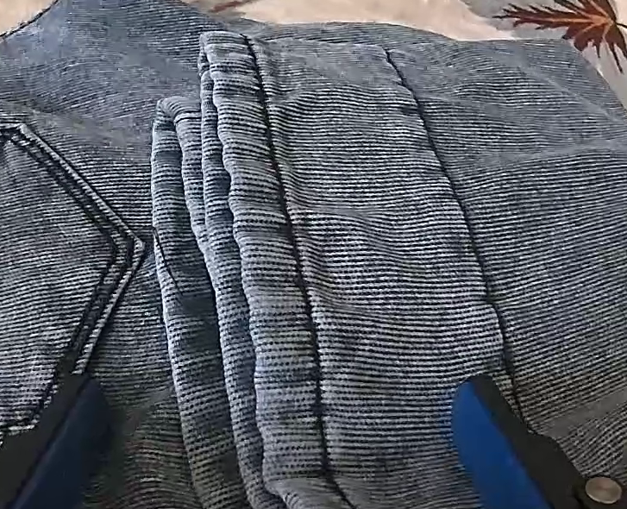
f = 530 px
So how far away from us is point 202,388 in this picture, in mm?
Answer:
about 107 mm
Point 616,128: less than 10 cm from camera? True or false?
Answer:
false
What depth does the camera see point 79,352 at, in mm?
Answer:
about 112 mm
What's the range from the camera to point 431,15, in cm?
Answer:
about 24.2 cm
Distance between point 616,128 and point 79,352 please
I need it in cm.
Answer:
about 20.5 cm
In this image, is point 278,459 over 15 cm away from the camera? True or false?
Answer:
false
